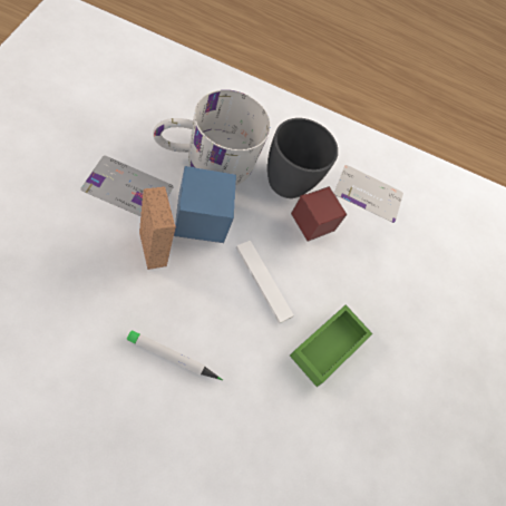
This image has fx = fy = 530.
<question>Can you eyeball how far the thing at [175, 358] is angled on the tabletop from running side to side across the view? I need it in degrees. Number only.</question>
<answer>23</answer>
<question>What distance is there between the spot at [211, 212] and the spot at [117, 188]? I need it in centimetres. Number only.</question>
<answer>12.1</answer>
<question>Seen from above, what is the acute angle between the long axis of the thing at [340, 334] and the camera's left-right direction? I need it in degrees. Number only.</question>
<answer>42</answer>
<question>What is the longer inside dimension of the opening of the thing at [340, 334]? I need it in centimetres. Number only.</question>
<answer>7.2</answer>
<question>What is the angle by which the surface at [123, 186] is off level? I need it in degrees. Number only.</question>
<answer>0</answer>
